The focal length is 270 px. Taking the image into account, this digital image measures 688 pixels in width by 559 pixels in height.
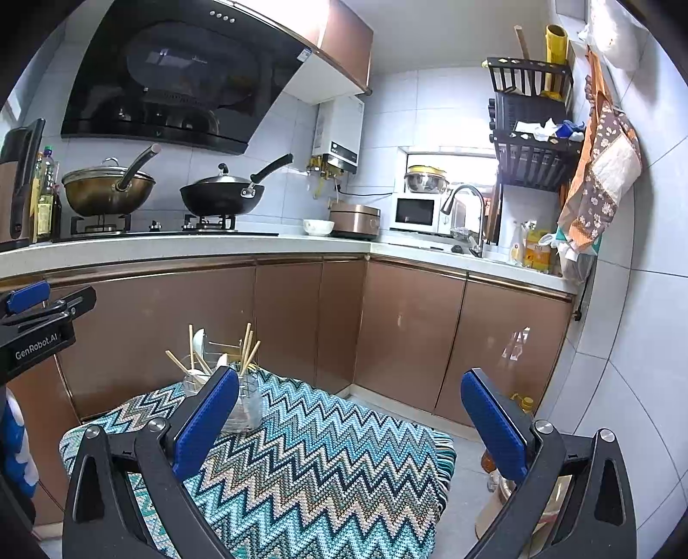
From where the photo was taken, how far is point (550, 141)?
2.143 ft

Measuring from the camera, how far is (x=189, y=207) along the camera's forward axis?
0.769m

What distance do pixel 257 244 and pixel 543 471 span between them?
722mm

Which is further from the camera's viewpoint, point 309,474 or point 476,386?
point 309,474

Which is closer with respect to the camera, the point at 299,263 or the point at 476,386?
the point at 476,386

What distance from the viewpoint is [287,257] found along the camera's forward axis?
0.792 meters

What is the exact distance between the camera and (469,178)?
1.429 meters

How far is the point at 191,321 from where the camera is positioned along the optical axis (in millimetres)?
557

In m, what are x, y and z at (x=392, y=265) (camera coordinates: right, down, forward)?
(0.184, -0.118, 1.133)

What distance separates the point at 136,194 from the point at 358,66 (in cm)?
124.1

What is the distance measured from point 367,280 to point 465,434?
859 mm

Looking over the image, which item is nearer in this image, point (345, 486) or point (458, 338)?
point (345, 486)

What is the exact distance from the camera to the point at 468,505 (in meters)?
0.610

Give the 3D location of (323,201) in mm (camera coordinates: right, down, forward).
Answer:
(-180, -610, 1693)

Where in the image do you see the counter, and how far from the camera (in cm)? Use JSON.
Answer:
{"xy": [172, 252], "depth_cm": 47.9}

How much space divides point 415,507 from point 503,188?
157.6cm

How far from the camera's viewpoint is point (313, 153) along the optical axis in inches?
57.73

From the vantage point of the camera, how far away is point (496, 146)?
0.830 metres
